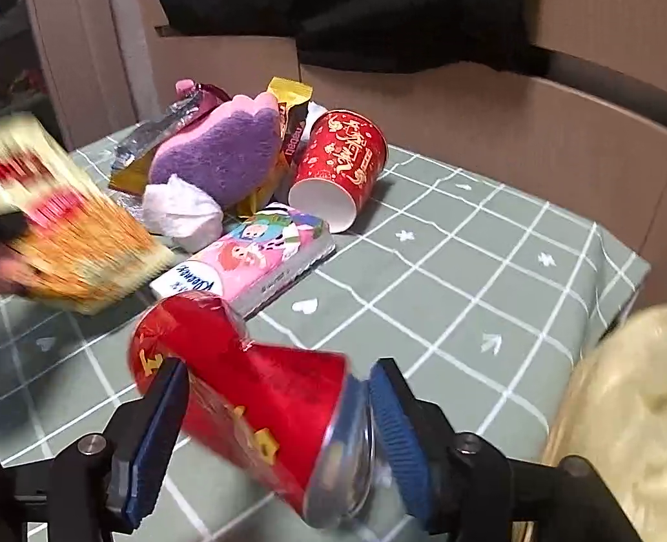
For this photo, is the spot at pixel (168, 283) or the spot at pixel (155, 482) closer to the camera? It looks like the spot at pixel (155, 482) is nearer.
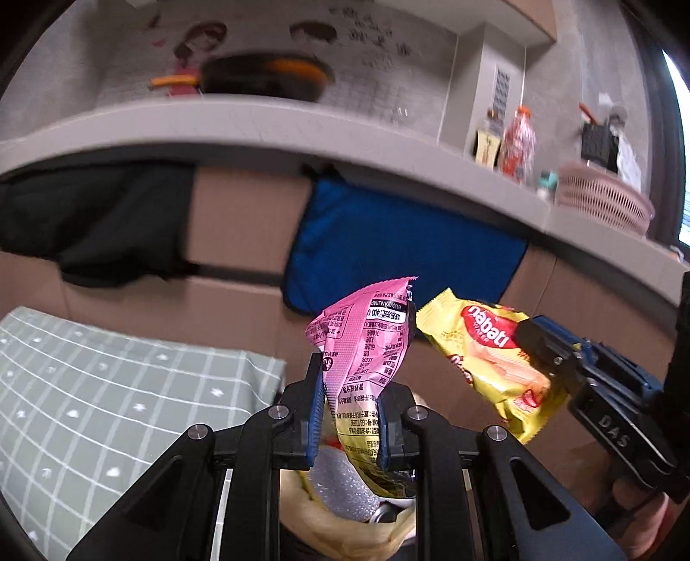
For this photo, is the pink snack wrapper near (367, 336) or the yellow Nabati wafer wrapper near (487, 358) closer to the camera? It looks like the pink snack wrapper is nearer.
